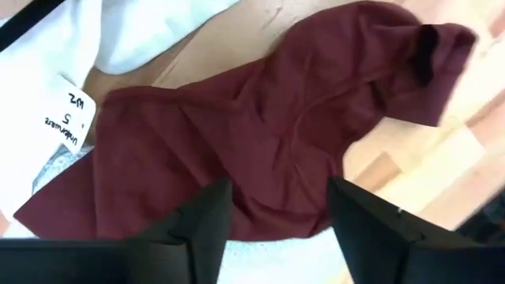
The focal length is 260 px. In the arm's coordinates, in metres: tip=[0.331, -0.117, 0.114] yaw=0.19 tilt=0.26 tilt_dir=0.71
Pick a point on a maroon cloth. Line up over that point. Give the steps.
Maroon cloth: at (260, 135)
Spot straight below the gripper: (252, 157)
Error right in the image ≈ 0.008 m
Error up in the image ≈ 0.013 m
Image right, in the arm's axes = (cos(yaw), sin(yaw)) = (cos(0.19), sin(0.19)) = (0.982, 0.189)
Image up, in the arm's axes = (-sin(yaw), cos(yaw)) = (-0.189, 0.982)
Move = error right × image right + error up × image up = 0.008 × (0.982, 0.189) + 0.013 × (-0.189, 0.982) = (0.005, 0.014) m
Target = tip + move = (0.331, -0.117) + (0.005, 0.014) = (0.336, -0.103) m
Distance to move = √(0.005² + 0.014²) = 0.015 m
Lined up already (within 0.02 m)? 0.015 < 0.02, so yes
